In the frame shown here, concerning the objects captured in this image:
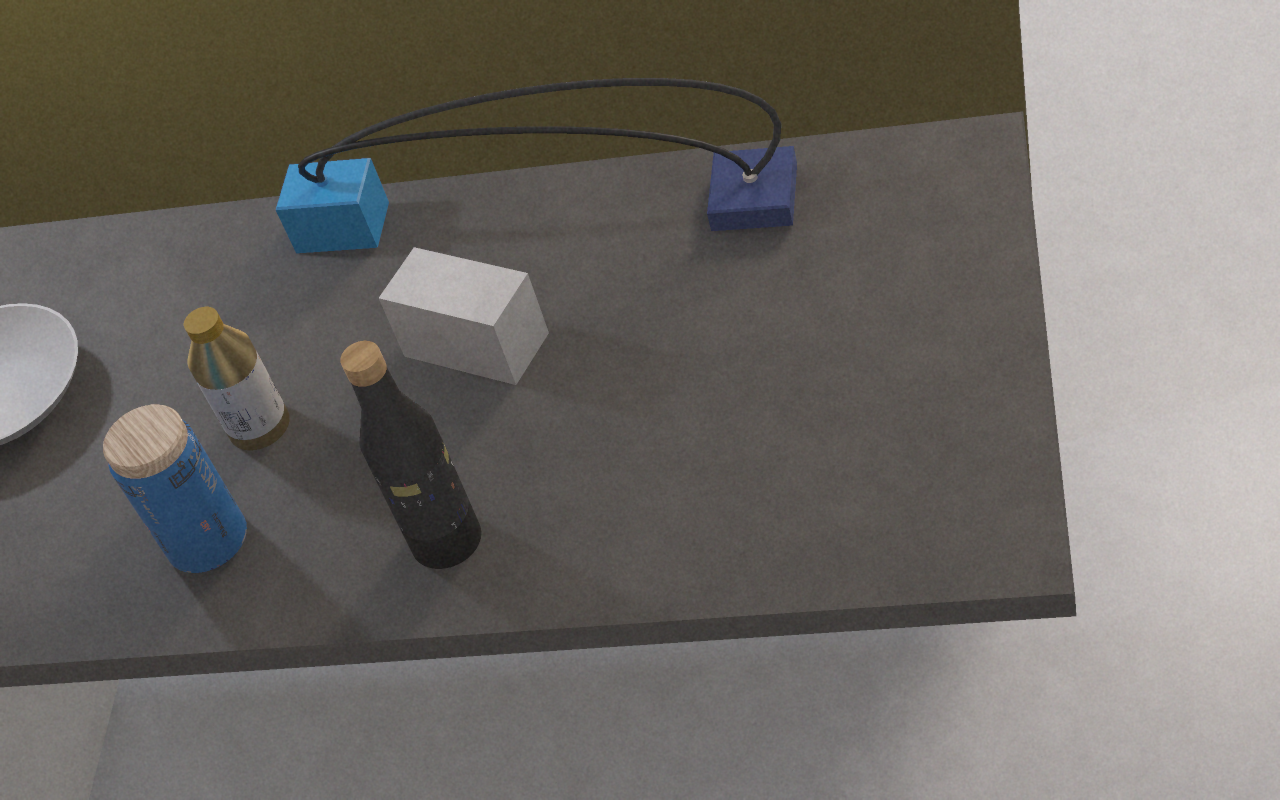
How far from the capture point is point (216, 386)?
1.652 metres

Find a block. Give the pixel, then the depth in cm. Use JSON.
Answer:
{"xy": [465, 315], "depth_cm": 166.0}

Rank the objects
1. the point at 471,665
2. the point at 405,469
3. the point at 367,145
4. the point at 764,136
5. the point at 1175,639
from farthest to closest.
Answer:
the point at 471,665, the point at 1175,639, the point at 764,136, the point at 367,145, the point at 405,469

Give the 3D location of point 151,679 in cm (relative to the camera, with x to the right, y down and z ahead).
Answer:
(-65.9, 37.7, 264.8)

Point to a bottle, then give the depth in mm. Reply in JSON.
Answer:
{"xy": [234, 381], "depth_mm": 1652}

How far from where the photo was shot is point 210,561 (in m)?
1.624

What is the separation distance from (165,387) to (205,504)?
239mm

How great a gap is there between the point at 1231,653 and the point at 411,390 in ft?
3.755

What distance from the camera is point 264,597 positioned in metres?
1.609

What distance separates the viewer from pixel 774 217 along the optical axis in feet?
5.747

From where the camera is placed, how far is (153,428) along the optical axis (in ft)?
5.096

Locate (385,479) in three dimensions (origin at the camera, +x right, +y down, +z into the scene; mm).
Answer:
(-195, 61, 1506)

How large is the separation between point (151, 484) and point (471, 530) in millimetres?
254

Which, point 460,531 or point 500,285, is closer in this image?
point 460,531

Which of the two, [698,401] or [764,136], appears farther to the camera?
[764,136]

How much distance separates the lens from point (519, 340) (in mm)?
1691

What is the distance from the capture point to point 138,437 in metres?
1.550

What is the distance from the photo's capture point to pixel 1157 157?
289.1 centimetres

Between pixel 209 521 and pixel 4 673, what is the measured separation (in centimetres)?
21.8
